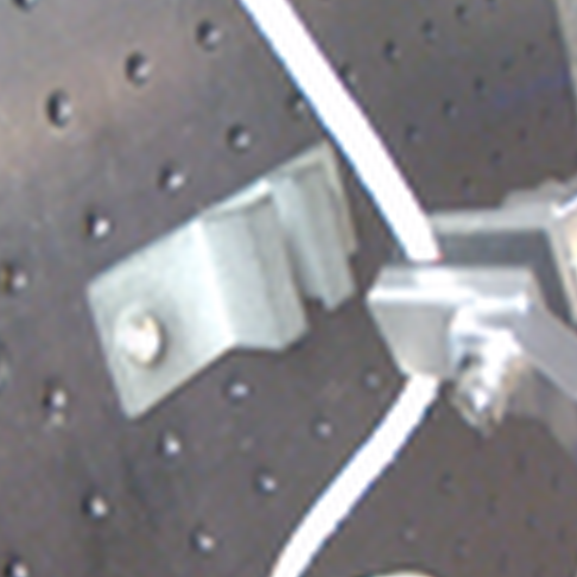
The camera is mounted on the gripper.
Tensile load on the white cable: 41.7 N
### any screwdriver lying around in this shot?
No, there's no screwdriver in view.

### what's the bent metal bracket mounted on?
It's on the dark panel that's dotted with small holes.

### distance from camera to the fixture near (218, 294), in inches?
7.3 inches

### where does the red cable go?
The cable is white, not red, and it runs down behind the metal clamp-like part on the right.

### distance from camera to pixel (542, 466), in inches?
11.7 inches

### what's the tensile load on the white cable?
41.7 N

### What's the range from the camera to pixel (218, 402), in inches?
7.4 inches

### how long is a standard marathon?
A marathon is about 42.2 km long.

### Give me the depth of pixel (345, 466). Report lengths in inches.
8.6 inches

